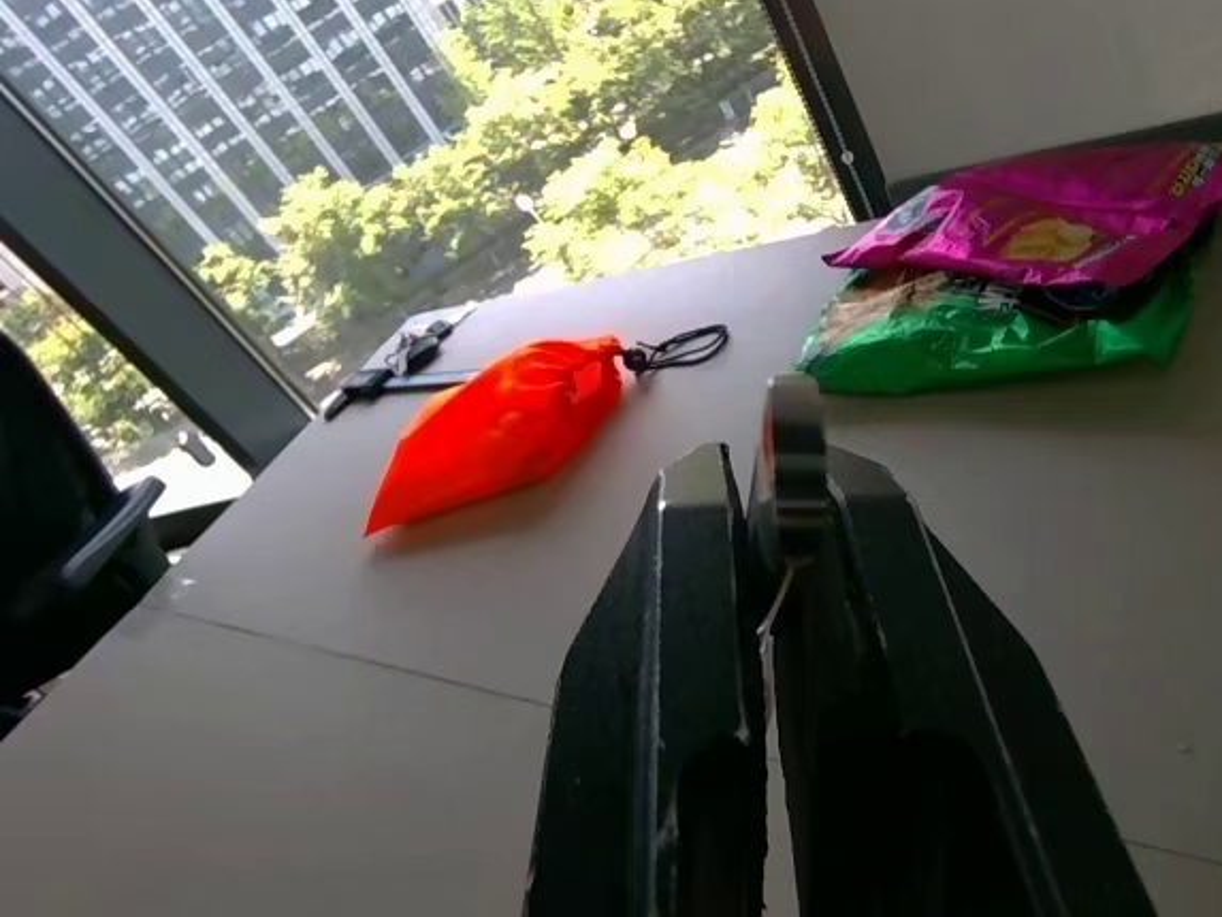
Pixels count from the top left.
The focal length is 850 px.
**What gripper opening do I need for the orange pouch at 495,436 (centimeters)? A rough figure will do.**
About 8 cm across.

